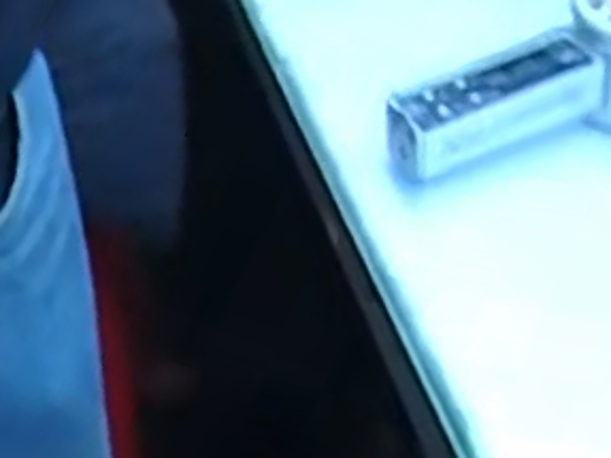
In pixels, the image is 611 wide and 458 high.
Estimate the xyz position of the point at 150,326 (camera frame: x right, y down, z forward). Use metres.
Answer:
(-0.131, 0.083, 1.037)

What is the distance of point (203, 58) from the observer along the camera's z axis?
0.785 m

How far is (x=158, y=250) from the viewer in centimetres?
96.1

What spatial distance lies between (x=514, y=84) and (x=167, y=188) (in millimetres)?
434

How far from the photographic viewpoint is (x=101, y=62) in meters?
0.769

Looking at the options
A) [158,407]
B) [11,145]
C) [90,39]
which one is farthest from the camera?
[158,407]

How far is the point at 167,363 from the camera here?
1059 mm

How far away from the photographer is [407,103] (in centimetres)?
50.9

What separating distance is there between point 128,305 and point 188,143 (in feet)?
0.712

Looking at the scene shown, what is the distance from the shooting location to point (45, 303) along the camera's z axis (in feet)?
1.747

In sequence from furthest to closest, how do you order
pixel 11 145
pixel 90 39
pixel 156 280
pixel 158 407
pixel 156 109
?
1. pixel 158 407
2. pixel 156 280
3. pixel 156 109
4. pixel 90 39
5. pixel 11 145

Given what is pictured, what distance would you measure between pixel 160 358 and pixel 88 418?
1.485ft

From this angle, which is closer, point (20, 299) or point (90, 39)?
point (20, 299)

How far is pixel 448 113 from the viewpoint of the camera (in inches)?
20.13

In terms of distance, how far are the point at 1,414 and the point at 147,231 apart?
0.424 meters

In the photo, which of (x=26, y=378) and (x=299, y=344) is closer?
(x=26, y=378)

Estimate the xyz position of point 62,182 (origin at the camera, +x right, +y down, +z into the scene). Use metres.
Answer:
(-0.108, -0.021, 0.547)

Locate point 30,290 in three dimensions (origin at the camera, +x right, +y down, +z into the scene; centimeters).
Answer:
(-11.6, 2.6, 52.1)

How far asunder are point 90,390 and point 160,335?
1.420ft

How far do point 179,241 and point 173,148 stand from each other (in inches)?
3.84

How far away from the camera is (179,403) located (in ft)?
3.576

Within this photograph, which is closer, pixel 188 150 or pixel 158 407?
pixel 188 150

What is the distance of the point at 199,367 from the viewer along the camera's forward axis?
1051 mm
